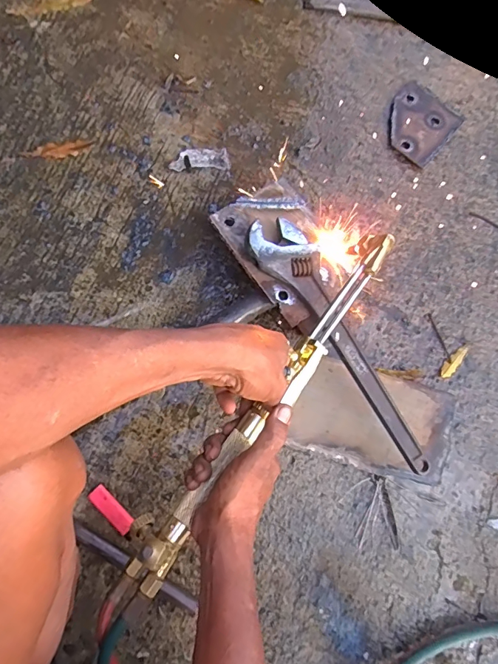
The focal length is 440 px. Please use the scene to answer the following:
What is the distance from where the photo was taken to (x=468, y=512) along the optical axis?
22.78 inches

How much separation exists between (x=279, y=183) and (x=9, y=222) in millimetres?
392

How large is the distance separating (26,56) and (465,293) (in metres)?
0.768

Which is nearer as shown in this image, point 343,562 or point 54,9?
point 343,562

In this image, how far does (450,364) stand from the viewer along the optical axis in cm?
62.9

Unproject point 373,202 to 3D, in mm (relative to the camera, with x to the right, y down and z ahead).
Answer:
(193, -200, 679)

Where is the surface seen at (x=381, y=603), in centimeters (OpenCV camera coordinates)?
(16.6, 34.1, 55.1)

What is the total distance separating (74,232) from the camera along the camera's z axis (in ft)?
2.097

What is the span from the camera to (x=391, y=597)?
553 mm

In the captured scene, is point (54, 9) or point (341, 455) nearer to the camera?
point (341, 455)

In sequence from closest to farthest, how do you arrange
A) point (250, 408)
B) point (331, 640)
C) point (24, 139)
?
point (250, 408) → point (331, 640) → point (24, 139)

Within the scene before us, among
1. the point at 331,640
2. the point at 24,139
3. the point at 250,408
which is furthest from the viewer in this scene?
the point at 24,139

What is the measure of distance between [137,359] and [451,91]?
2.379ft

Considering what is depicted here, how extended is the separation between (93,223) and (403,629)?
683 millimetres

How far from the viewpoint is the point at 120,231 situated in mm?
646

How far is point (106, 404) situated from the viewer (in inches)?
11.06

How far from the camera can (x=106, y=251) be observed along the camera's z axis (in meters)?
0.638

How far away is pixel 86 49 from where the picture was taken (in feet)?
2.293

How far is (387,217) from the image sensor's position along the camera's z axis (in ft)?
2.216

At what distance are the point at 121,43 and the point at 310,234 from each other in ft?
1.498

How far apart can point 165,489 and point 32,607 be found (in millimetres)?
294

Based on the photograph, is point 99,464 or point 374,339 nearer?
point 99,464

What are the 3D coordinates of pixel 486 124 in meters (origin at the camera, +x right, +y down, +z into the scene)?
(0.386, -0.337, 0.713)
